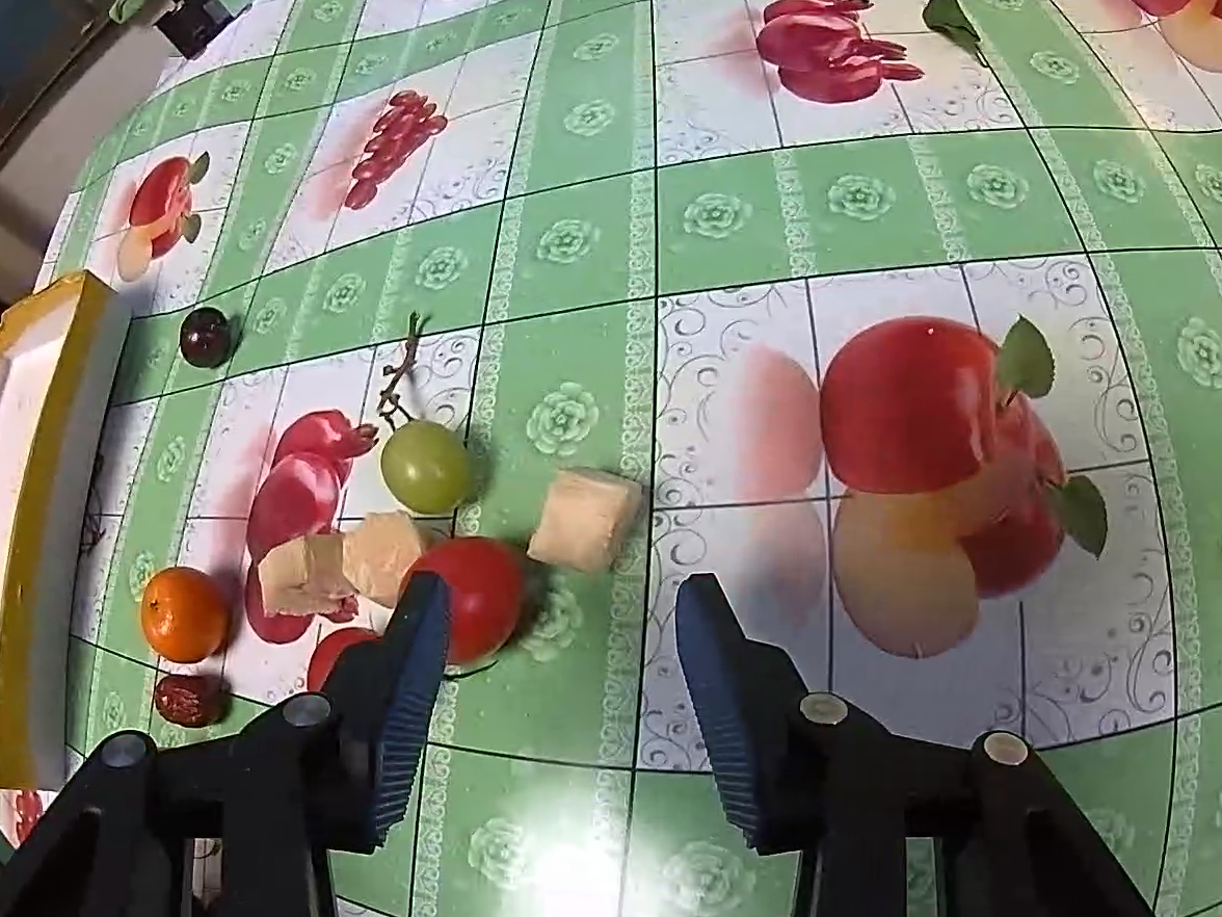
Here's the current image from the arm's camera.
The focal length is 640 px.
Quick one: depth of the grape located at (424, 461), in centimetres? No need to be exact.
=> 18 centimetres
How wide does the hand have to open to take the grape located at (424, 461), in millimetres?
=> 26 millimetres
